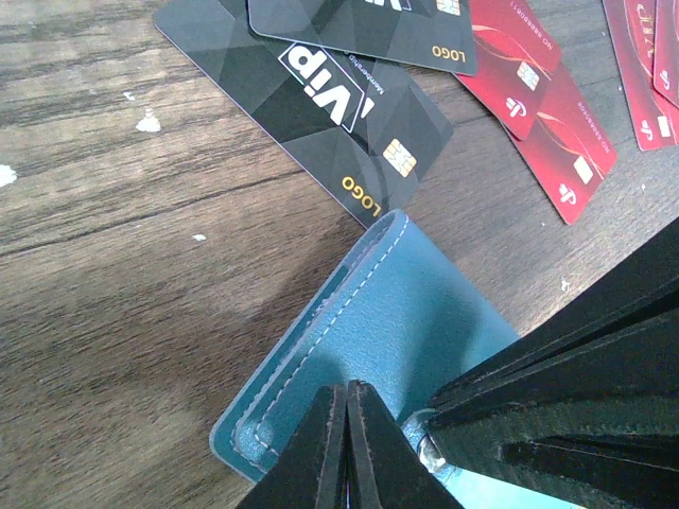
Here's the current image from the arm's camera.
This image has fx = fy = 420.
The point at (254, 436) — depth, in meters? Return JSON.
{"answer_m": 0.089}
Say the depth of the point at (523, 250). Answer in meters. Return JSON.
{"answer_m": 0.157}
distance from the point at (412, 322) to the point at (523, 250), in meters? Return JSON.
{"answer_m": 0.073}
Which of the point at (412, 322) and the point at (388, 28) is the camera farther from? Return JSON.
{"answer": "point at (388, 28)"}
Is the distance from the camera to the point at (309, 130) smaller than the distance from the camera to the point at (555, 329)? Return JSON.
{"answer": false}
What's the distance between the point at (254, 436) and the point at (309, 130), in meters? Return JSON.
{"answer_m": 0.083}
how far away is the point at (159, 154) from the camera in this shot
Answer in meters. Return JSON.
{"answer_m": 0.103}
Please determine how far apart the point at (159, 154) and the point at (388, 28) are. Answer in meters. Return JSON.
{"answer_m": 0.087}
